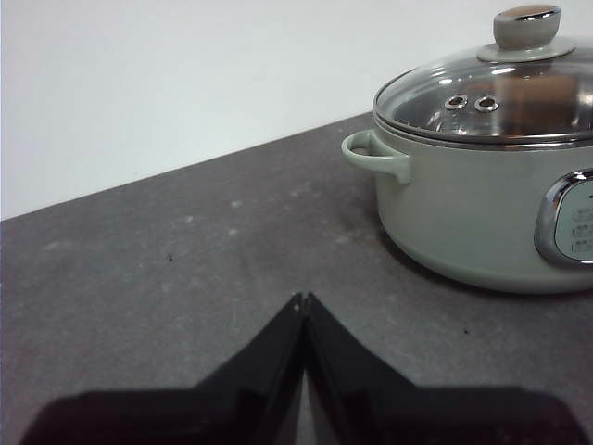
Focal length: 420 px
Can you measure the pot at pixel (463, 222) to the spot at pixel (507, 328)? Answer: 3.4 inches
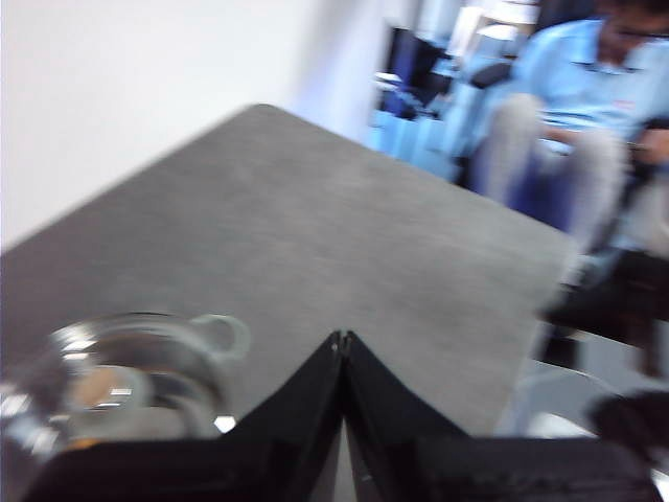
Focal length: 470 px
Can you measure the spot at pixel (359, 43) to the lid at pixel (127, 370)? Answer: 45.3 inches
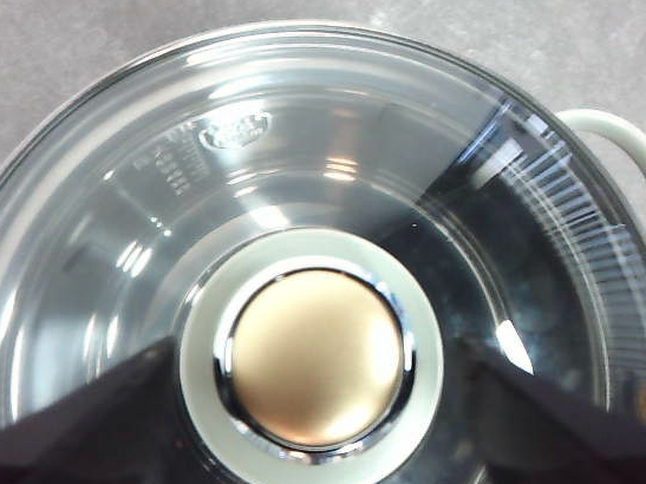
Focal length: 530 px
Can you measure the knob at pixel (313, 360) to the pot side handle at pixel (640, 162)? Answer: 7.1 inches
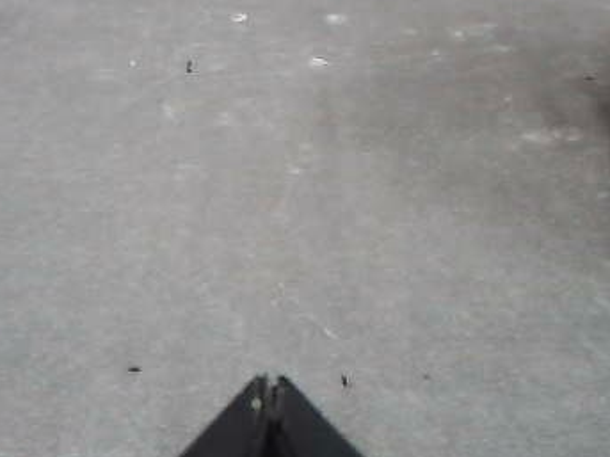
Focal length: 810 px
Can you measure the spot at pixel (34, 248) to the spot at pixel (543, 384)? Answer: 8.1 inches
